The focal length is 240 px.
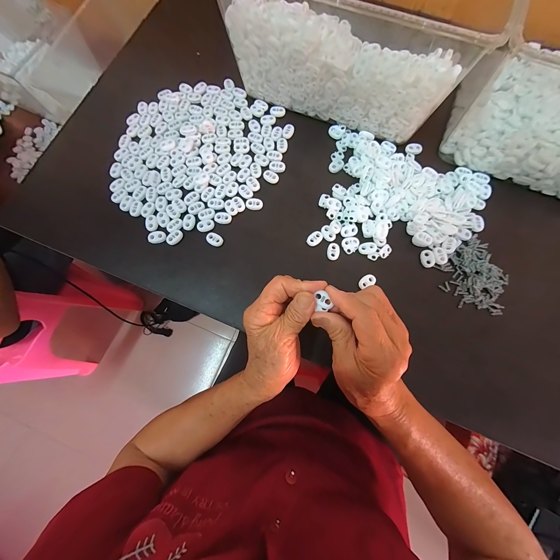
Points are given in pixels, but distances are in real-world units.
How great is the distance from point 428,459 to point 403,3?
2.201 feet

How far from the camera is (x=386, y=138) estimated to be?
0.344 m

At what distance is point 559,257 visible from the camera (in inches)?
12.11

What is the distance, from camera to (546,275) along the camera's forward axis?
30.3 cm

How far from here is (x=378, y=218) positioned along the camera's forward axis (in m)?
0.314

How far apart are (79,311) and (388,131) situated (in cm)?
124.8

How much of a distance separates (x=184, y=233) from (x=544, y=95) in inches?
19.95

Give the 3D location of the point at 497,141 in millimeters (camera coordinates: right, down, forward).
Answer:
(283, -180, 314)

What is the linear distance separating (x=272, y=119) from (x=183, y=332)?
94.3cm

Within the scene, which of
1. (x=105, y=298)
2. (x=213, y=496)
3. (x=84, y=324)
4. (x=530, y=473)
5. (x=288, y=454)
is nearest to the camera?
(x=213, y=496)

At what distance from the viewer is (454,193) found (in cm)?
31.8

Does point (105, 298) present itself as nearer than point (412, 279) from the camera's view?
No

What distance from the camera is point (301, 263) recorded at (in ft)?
1.027

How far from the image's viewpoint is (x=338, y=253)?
30.9 centimetres

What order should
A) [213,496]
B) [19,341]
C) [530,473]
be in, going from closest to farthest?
[213,496] < [530,473] < [19,341]

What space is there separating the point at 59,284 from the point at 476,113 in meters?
1.043

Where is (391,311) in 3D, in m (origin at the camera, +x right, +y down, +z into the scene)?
(0.100, 0.028, 0.215)

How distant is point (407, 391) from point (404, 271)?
0.469 ft

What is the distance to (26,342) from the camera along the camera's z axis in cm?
71.8

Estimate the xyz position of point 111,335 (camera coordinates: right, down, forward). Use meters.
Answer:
(-0.785, 0.258, 1.126)

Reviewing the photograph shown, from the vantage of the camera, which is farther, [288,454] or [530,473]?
[530,473]

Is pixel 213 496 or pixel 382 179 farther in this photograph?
pixel 382 179

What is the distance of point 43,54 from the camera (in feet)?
1.692
